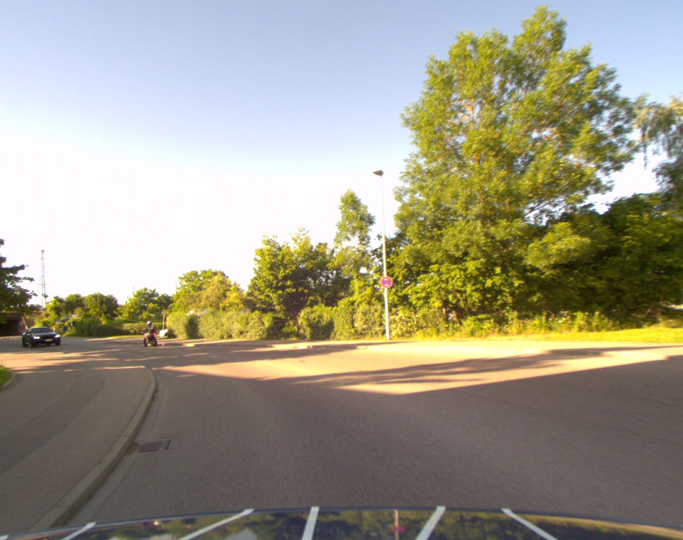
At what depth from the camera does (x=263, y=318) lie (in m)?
26.1

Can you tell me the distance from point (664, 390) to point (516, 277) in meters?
10.1

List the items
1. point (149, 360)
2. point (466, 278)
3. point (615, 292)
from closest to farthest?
1. point (149, 360)
2. point (466, 278)
3. point (615, 292)

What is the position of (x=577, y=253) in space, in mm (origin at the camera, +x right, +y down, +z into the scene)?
(9097, -529, 15424)

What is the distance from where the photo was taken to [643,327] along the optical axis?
1834 cm

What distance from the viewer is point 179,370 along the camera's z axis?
12284mm

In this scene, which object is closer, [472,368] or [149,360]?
[472,368]

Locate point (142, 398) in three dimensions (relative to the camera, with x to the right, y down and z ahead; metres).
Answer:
(-4.36, 2.79, 7.56)

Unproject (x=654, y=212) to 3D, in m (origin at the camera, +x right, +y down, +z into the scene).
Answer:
(14.04, -2.44, 18.38)

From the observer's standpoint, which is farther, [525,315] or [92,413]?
[525,315]

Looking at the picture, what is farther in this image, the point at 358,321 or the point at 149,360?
the point at 358,321

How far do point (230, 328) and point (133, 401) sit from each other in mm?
20610

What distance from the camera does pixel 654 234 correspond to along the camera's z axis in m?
17.5

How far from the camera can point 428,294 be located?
60.7 feet

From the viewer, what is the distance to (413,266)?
2006 centimetres

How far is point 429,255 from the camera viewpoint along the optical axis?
17.9 metres

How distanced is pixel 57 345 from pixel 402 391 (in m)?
34.3

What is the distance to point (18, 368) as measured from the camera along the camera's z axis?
1317 centimetres

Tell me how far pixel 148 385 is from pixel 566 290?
1806cm

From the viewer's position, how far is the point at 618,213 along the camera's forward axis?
1846 centimetres

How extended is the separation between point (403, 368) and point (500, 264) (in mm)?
10127

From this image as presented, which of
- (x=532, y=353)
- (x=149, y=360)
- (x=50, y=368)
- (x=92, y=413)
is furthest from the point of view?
(x=149, y=360)

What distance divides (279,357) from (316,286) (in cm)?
1083
